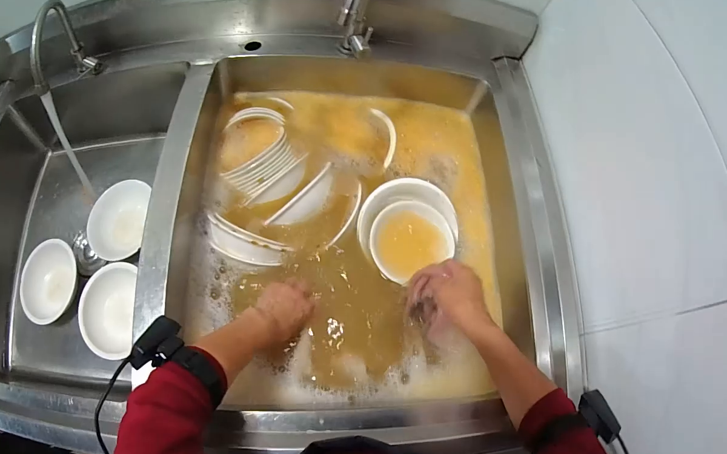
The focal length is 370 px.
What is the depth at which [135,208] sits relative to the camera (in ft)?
2.236

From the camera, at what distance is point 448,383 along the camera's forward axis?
536 millimetres

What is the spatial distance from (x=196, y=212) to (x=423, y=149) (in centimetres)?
42.6

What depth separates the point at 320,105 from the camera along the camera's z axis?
69.8 centimetres

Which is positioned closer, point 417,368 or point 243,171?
point 417,368

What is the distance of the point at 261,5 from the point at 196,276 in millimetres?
564

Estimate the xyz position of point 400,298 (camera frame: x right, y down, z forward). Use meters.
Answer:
(0.059, 0.114, 0.583)

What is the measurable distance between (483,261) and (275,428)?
1.412 ft

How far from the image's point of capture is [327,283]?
1.909 ft

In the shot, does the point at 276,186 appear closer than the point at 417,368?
No

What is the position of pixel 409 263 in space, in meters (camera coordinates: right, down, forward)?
(0.076, 0.061, 0.615)

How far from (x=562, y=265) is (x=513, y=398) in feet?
0.757

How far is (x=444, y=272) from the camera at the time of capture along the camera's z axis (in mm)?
531

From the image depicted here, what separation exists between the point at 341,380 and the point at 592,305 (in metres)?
0.405

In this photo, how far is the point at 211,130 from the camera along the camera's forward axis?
2.062ft

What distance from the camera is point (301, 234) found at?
60.3 centimetres

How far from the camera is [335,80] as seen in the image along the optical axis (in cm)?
71.6

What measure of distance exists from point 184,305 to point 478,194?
1.767 feet

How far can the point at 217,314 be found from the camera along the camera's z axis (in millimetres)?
532

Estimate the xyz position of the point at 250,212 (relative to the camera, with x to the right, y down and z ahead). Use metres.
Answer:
(-0.190, -0.028, 0.608)
